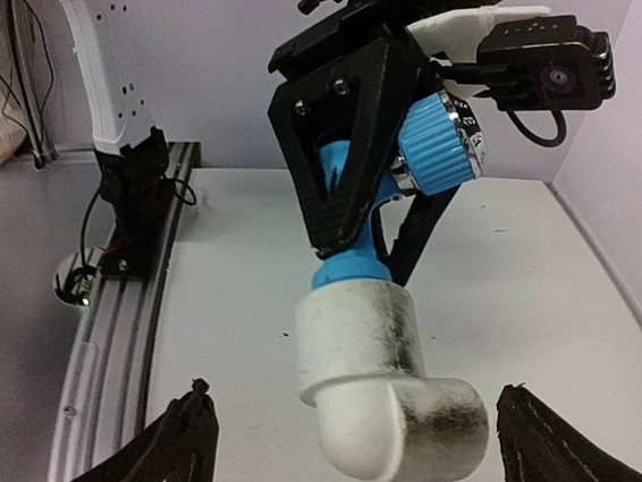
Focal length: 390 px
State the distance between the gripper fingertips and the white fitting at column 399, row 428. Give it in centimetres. About 1.3 cm.
